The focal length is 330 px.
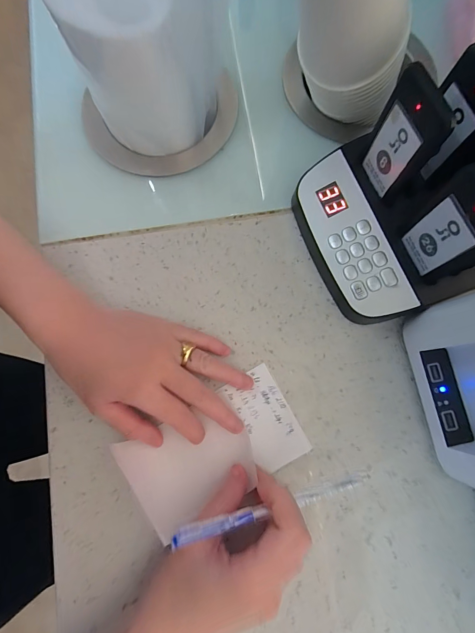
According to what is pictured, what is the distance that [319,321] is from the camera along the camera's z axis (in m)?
0.286

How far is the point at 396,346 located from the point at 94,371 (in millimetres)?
243

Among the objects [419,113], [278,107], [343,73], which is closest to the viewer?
[419,113]

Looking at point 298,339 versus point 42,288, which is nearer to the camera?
point 42,288

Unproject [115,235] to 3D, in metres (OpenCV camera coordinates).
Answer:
(-0.113, -0.074, 0.302)

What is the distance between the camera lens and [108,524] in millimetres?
259

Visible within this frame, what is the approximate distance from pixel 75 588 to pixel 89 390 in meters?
0.156

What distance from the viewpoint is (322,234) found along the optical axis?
275 millimetres

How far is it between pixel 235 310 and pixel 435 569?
0.257m

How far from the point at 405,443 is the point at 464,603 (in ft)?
0.398

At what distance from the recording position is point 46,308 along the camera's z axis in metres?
0.236

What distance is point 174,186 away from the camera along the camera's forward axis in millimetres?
443

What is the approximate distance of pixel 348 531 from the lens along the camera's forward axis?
255 millimetres

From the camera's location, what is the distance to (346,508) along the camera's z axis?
0.256 metres

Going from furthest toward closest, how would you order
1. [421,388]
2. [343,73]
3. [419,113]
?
[421,388], [343,73], [419,113]

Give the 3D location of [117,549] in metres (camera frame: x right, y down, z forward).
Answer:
(-0.093, 0.182, 0.255)

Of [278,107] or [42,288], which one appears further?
[278,107]

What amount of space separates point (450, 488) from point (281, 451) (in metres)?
0.136

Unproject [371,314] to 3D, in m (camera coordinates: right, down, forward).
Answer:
(0.107, -0.002, 0.261)

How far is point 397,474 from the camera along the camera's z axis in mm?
265

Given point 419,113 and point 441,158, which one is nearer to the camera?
point 419,113

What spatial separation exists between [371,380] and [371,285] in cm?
8.1

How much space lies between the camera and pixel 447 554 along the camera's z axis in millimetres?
256
